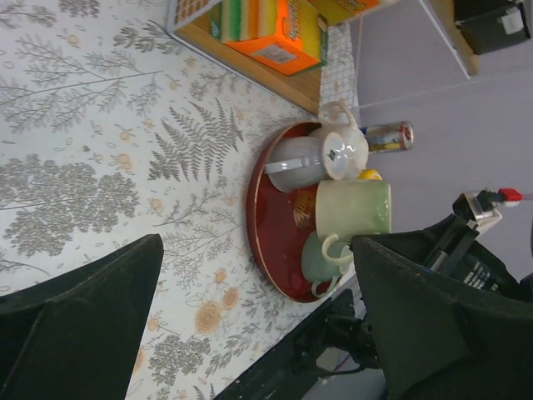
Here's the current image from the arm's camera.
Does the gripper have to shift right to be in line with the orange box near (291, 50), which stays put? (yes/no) yes
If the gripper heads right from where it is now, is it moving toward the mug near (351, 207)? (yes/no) yes
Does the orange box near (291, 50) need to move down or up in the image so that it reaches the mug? down
